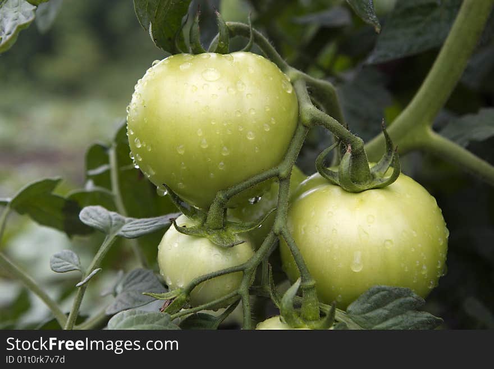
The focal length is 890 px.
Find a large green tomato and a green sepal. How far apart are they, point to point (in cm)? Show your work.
Large green tomato: pixel (211, 122), depth ≈ 36.5 cm
Green sepal: pixel (289, 308), depth ≈ 34.6 cm
Offset in the image plane ≈ 8.0 cm
Depth offset = 36.5 - 34.6 = 1.9 cm
Distance = sqrt(offset in the image plane^2 + depth offset^2) = sqrt(8.0^2 + 1.9^2) = 8.2 cm
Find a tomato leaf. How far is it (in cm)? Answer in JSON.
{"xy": [389, 310], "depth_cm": 36.1}
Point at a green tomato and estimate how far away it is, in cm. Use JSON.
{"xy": [366, 237], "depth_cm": 37.3}
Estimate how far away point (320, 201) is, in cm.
38.8
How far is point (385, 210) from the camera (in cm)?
37.9
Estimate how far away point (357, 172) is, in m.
0.391
